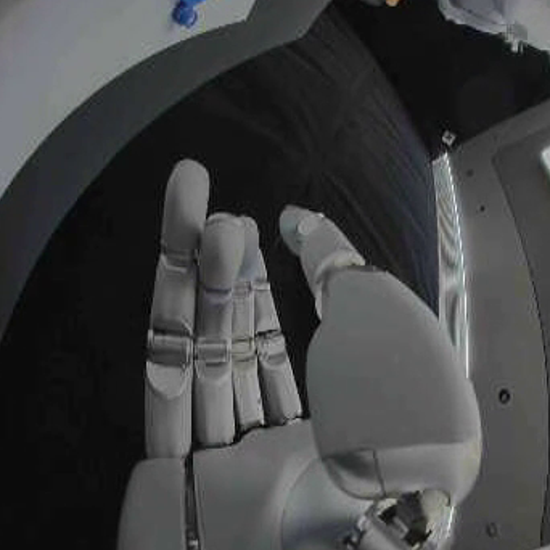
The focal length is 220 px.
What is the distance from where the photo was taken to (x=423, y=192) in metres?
1.684

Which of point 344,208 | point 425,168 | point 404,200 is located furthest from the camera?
point 425,168

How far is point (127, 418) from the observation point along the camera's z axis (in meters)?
0.358

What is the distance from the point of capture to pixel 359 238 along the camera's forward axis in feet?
3.051

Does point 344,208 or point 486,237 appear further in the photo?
point 486,237

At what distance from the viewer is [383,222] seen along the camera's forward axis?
109.2 cm

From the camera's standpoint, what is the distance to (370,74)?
1558mm

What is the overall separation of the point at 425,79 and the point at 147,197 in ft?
9.498

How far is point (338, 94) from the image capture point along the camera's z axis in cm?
112.0

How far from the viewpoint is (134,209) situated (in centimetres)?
45.8

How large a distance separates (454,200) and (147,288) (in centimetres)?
278.3

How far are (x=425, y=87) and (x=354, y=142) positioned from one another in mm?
1913

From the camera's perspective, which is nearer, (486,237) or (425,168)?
(486,237)

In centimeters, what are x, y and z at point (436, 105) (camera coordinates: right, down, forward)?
(189.5, -172.7, 195.1)

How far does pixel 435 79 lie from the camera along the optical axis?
1.742m

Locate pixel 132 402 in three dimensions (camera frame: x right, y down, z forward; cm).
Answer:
(-29.7, 20.0, 37.3)

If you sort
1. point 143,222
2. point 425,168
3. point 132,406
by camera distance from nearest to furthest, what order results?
point 132,406
point 143,222
point 425,168

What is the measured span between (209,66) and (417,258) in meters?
1.462

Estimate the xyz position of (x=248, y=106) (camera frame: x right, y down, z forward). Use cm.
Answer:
(-10.6, -48.5, 72.0)

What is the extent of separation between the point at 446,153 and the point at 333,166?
2.582 meters

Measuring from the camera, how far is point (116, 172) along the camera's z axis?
0.445m

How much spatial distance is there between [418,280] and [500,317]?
817 millimetres

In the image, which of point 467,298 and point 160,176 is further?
point 467,298
